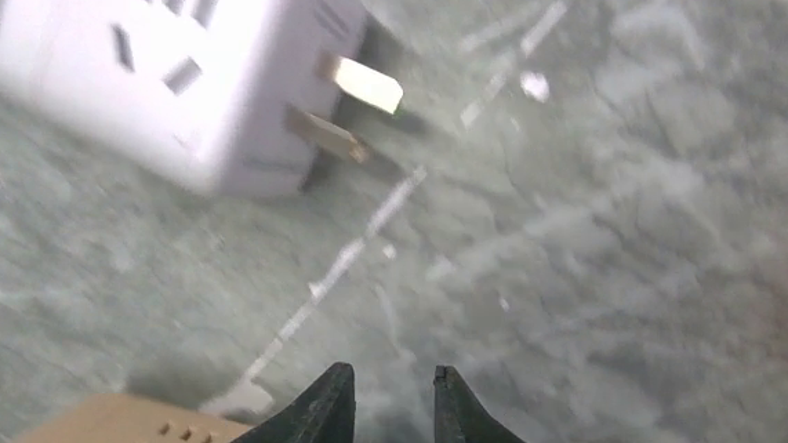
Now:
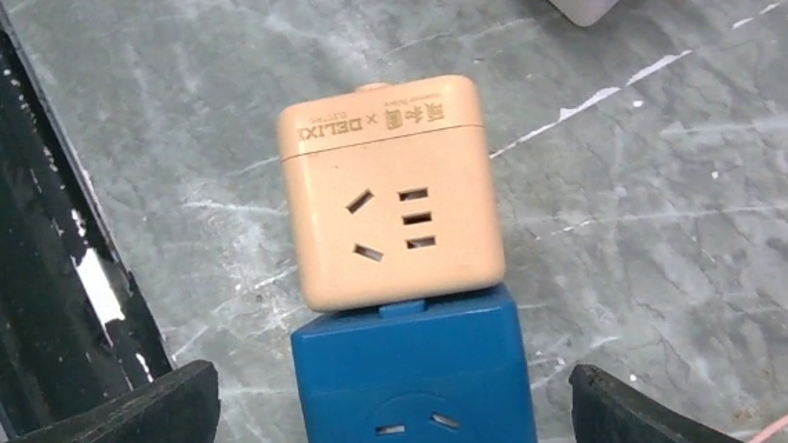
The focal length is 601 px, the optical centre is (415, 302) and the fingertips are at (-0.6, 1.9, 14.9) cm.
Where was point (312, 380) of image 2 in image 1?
out of view
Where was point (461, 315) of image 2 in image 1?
out of view
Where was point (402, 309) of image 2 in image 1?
out of view
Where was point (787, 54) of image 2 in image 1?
[536, 133]
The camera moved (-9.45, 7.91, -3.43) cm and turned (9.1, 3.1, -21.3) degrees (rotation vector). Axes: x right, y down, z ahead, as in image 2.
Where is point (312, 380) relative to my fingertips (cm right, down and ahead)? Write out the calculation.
In image 1: out of view, so can't triangulate
Depth ≈ 15.3 cm
Right of the camera = (x - centre x) · depth / focal length = (312 - 415) · 15.3 / 601 = -2.6 cm
Down from the camera = (y - centre y) · depth / focal length = (380 - 302) · 15.3 / 601 = 2.0 cm
Offset = (right, down, depth) - fingertips = (-2.6, 2.0, 15.3) - (-0.6, 1.9, 14.9) = (-2.0, 0.1, 0.4) cm
Is that point where the fingertips would close? maybe
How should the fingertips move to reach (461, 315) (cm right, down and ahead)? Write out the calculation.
In image 1: out of view, so can't triangulate
Depth ≈ 14.8 cm
Right of the camera = (x - centre x) · depth / focal length = (461 - 415) · 14.8 / 601 = 1.1 cm
Down from the camera = (y - centre y) · depth / focal length = (315 - 302) · 14.8 / 601 = 0.3 cm
Offset = (right, down, depth) - fingertips = (1.1, 0.3, 14.8) - (-0.6, 1.9, 14.9) = (1.7, -1.6, -0.1) cm
Is that point where the fingertips would close? maybe
